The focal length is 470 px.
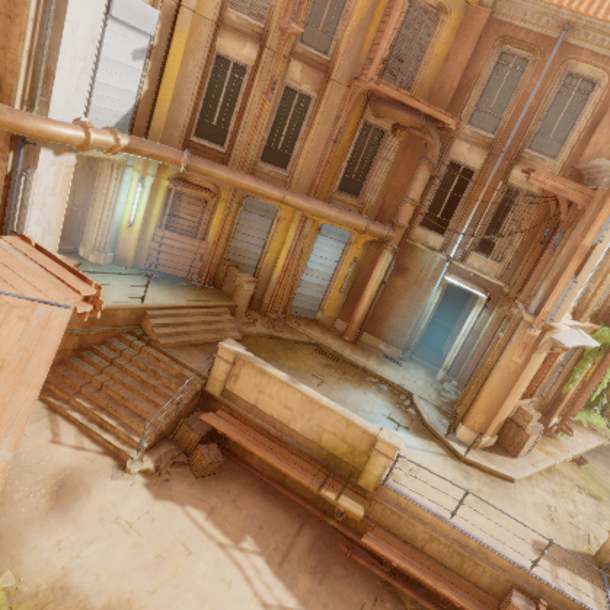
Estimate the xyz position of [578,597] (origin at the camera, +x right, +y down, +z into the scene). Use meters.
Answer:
(6.22, 6.63, 10.16)

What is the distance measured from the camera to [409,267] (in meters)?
17.4

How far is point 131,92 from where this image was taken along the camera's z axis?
43.4 feet

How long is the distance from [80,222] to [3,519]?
30.6 ft

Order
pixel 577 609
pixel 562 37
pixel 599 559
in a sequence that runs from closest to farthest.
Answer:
1. pixel 577 609
2. pixel 599 559
3. pixel 562 37

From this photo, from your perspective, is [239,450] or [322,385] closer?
[239,450]

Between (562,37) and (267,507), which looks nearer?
(267,507)

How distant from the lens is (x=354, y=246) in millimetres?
17757

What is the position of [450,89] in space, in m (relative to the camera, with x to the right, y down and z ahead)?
(5.01, -7.36, 15.62)

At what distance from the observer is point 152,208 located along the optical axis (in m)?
15.5

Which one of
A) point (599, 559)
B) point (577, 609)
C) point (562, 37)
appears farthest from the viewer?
point (562, 37)

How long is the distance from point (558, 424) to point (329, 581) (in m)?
11.7

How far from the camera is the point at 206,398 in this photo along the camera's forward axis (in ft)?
42.7

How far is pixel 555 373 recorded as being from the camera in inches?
616

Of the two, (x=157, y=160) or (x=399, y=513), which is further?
(x=157, y=160)

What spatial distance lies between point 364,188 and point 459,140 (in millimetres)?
3711

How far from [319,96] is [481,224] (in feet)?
23.5

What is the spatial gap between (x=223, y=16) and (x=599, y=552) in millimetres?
18065

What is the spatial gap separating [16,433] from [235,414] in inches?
310

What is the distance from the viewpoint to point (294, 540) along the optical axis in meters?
11.7

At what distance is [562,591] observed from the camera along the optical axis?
33.4 ft

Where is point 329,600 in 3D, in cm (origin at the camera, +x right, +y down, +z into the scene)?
(62, 699, 1099)

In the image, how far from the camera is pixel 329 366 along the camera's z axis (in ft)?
53.2
